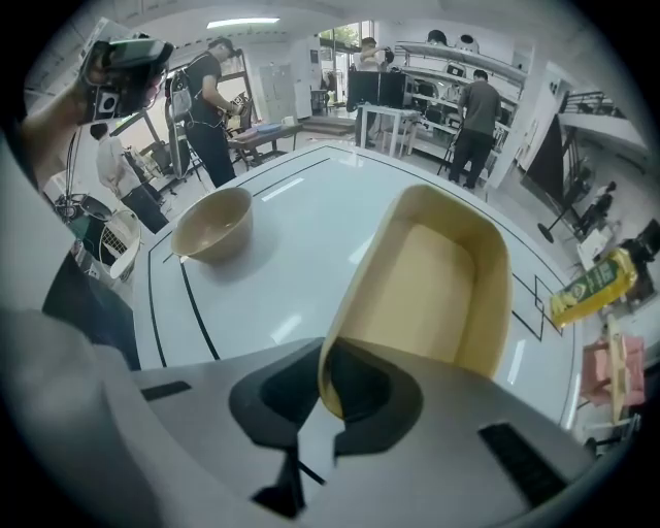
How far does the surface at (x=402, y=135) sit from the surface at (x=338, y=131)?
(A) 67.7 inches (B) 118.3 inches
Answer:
A
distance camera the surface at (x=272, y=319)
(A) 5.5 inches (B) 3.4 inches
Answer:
A
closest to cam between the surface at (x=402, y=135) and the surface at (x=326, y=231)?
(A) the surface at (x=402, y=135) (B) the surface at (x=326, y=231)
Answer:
B
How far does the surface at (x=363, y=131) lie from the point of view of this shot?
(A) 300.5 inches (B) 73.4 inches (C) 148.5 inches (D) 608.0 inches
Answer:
B
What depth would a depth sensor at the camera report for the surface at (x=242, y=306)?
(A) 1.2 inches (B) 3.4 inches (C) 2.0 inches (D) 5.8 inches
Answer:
D
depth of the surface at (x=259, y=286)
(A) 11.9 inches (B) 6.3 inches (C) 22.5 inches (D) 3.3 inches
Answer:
B
